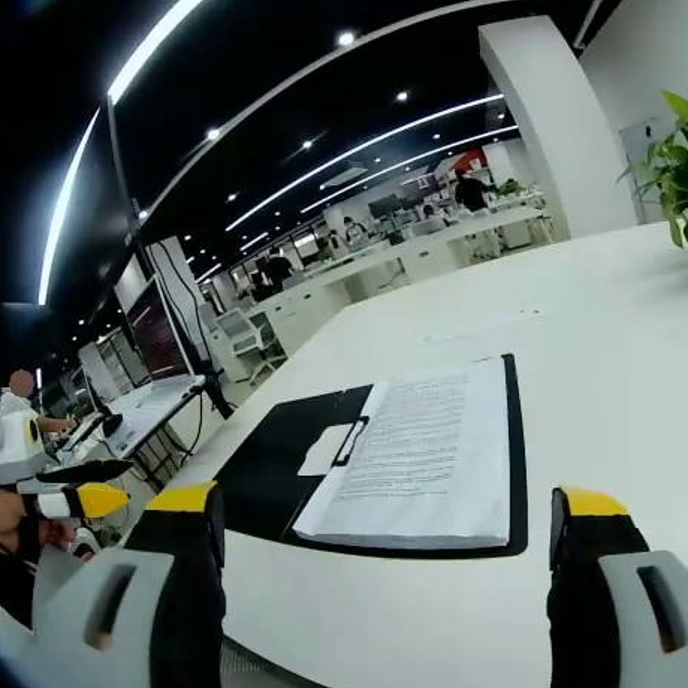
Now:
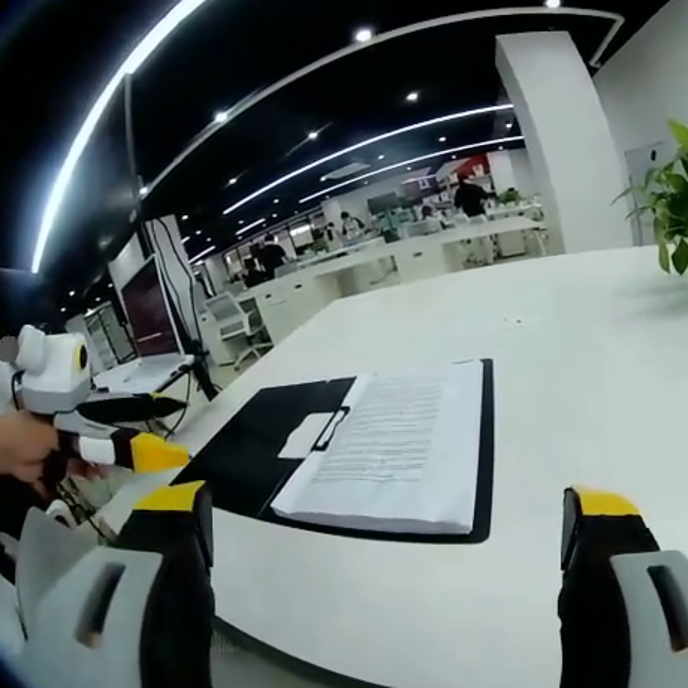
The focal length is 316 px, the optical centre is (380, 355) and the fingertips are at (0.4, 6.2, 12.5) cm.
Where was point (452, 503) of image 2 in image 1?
[486, 514]
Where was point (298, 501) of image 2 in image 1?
[321, 522]
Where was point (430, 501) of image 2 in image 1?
[461, 514]
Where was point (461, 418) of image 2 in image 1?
[486, 420]
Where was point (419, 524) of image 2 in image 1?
[452, 539]
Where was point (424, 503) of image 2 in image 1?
[455, 516]
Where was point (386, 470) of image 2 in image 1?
[412, 483]
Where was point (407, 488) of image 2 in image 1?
[436, 501]
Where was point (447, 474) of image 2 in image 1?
[478, 483]
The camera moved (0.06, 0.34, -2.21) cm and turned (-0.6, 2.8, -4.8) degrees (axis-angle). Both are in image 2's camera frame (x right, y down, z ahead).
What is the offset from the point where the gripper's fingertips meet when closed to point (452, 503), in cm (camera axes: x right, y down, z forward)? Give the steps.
Same point in image 1: (486, 514)
Lens distortion: too large to triangulate
Estimated depth ~ 25.3 cm
Right of the camera ~ 6.4 cm
Down from the camera ~ 13.2 cm
Offset = (right, down, depth) - fingertips = (6.4, 13.2, 25.3) - (0.4, 6.2, 12.5) = (6.0, 7.0, 12.8) cm
Between the fingers? no
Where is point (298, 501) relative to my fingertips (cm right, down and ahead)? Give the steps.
Same point in image 1: (321, 522)
Lens distortion: too large to triangulate
Estimated depth ~ 31.1 cm
Right of the camera ~ -9.0 cm
Down from the camera ~ 16.0 cm
Offset = (right, down, depth) - fingertips = (-9.0, 16.0, 31.1) - (0.4, 6.2, 12.5) = (-9.4, 9.8, 18.6) cm
Between the fingers? no
